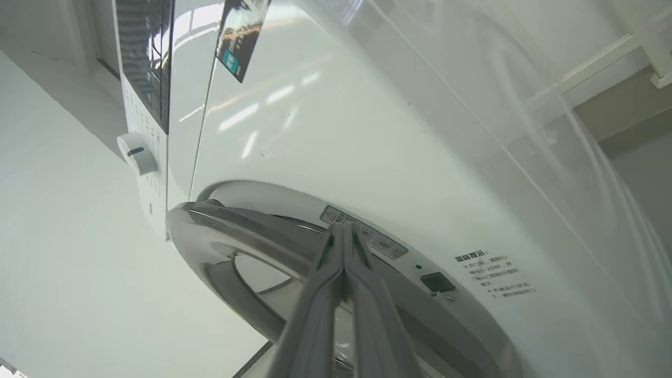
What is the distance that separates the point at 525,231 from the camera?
0.138 meters

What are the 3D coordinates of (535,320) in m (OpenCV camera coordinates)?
(0.130, 0.085, 0.163)

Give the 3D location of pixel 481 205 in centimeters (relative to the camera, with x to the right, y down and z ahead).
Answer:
(7.9, 0.8, 13.9)

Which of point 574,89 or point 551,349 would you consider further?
point 574,89

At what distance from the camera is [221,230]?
0.180m

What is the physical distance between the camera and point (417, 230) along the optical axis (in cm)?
16.8

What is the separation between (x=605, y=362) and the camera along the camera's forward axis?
0.156 meters

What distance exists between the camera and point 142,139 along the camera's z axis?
0.328 m

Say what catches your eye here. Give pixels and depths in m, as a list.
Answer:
- dial (137, 153): 0.323 m

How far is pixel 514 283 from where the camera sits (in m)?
0.155

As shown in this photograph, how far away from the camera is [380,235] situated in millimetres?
181

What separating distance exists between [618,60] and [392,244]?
96.4 cm

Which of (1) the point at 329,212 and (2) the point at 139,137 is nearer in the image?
(1) the point at 329,212

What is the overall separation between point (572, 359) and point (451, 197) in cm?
15.0

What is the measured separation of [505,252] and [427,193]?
0.056 m

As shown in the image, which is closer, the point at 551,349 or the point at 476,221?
the point at 476,221

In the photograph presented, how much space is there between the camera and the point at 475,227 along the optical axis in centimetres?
14.6
